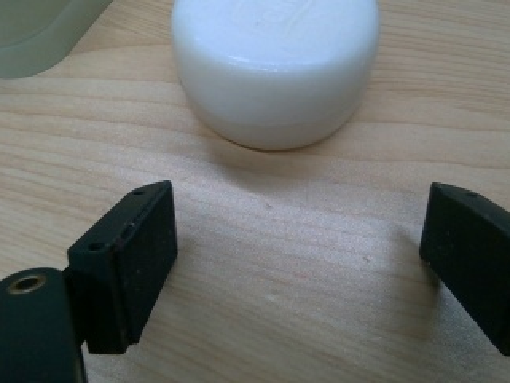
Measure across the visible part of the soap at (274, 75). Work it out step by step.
Physical span ≈ 5.6 cm
Edges: (179, 75), (368, 75)
Span in the image = 368 - 179 = 189 px
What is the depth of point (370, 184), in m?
0.115
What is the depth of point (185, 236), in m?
0.106
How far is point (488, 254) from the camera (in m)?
0.068
